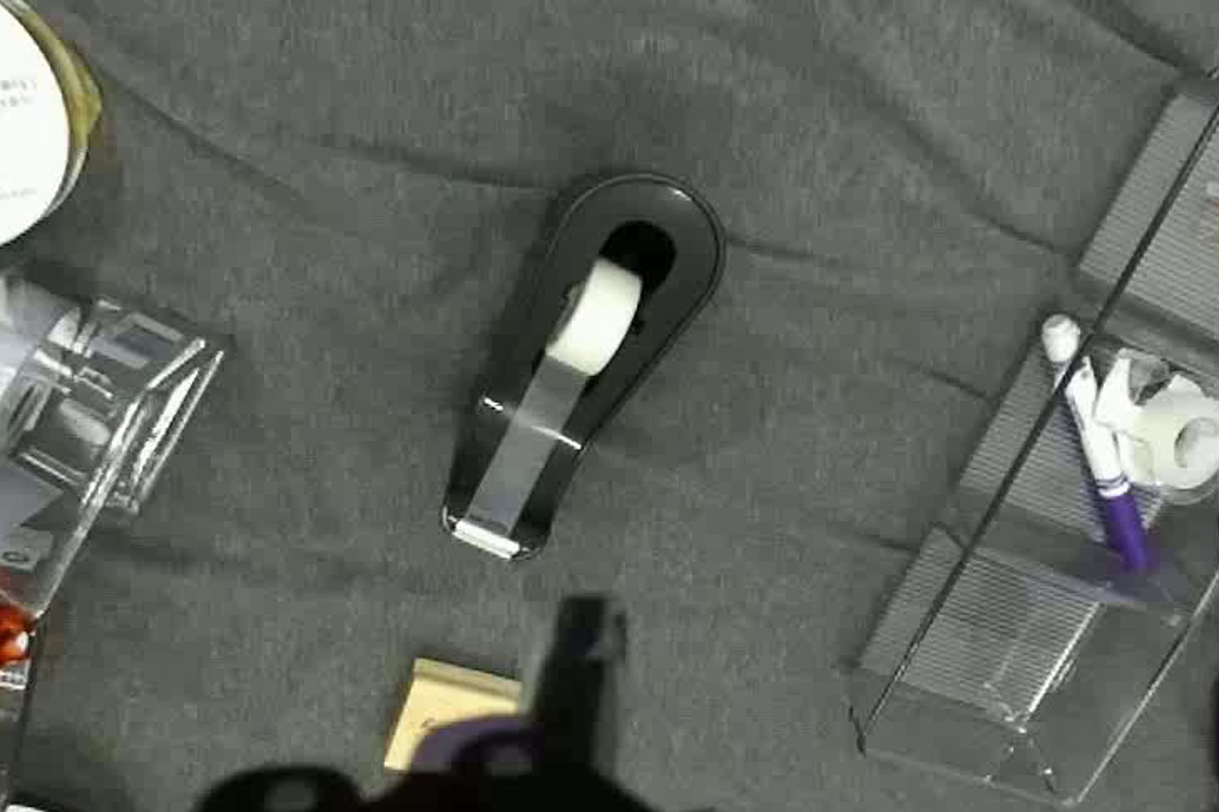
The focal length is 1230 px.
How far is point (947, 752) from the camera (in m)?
0.67
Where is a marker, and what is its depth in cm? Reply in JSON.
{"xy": [1062, 334], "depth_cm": 56.9}
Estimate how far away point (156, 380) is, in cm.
46.1
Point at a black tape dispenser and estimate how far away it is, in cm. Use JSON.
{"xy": [617, 284], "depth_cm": 46.1}
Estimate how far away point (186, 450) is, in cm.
51.8
